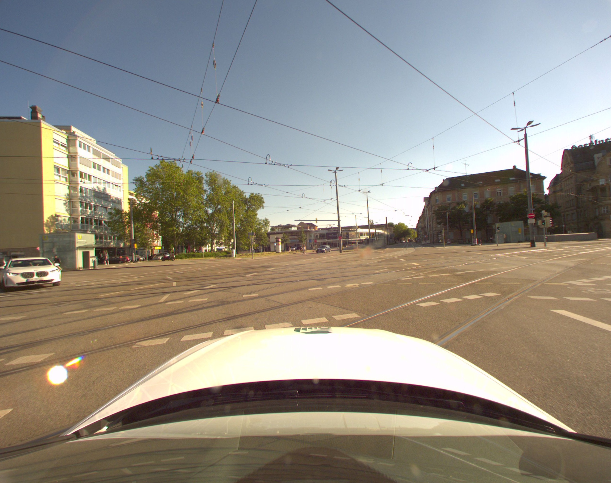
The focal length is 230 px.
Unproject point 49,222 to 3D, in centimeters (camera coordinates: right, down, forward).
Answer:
(-4119, -279, 3615)

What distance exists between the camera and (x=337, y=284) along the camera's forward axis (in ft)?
28.5

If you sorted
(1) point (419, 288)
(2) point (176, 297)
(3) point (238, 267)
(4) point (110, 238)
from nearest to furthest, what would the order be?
(1) point (419, 288) < (2) point (176, 297) < (3) point (238, 267) < (4) point (110, 238)

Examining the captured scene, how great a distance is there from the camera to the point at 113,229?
39.4 metres

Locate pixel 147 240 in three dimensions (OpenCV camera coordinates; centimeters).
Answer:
(-2757, 12, 3880)

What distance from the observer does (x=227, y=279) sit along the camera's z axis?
1159 centimetres

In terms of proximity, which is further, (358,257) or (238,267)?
(358,257)

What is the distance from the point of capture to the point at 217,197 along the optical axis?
160ft

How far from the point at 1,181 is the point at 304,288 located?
54784 millimetres

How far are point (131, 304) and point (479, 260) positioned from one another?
60.7 feet

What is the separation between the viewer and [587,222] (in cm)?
6018

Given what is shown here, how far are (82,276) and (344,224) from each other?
31170mm

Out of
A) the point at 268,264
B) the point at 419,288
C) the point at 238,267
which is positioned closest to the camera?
the point at 419,288

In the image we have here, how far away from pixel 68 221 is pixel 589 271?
6119cm

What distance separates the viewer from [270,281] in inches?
401

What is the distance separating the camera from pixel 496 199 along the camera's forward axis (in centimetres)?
6181

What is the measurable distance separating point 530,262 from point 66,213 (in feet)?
198

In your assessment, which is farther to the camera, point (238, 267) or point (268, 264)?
point (268, 264)

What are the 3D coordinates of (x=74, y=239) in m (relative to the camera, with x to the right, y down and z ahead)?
(-26.69, -0.10, 25.96)

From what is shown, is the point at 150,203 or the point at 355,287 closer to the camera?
the point at 355,287

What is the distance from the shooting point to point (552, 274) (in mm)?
8382

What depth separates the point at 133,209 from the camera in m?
45.6

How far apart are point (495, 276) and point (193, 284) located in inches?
502
